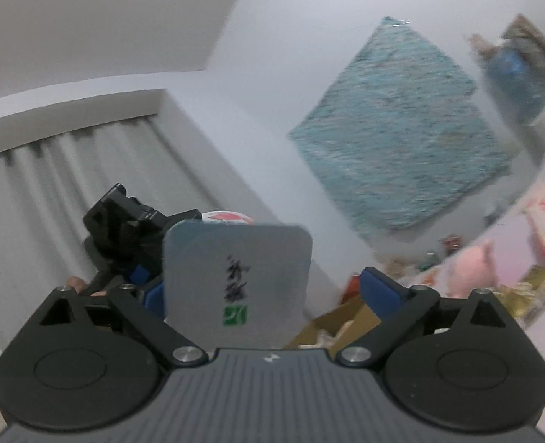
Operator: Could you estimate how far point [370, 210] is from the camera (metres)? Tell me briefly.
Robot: I'd estimate 1.94 meters.
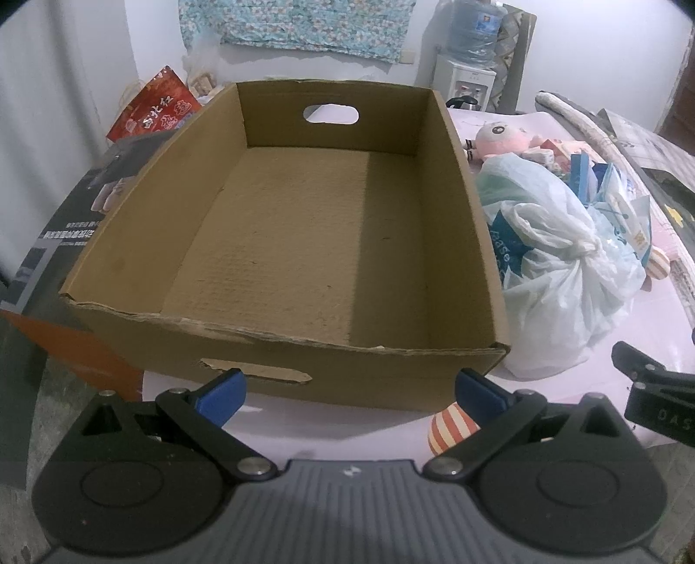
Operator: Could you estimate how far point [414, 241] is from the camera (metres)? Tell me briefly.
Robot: I'd estimate 0.34 meters.
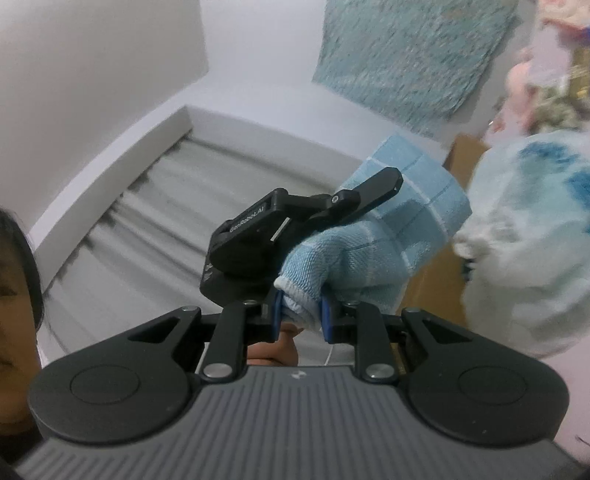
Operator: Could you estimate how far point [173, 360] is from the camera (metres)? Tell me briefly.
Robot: I'd estimate 0.06 meters.
